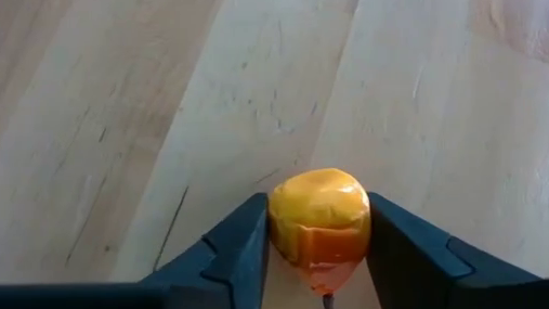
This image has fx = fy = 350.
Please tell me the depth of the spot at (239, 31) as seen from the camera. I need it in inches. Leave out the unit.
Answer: 4.9
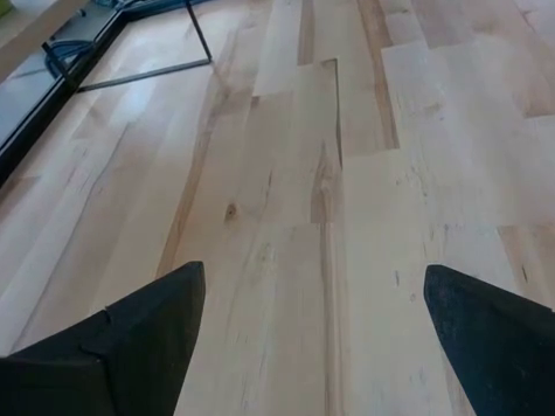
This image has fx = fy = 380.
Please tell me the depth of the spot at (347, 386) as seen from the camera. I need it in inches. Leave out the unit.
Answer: 6.9
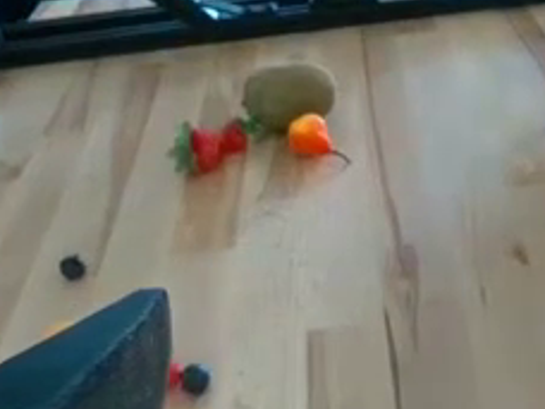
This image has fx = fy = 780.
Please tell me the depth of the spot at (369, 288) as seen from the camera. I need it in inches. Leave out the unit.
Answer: 17.5
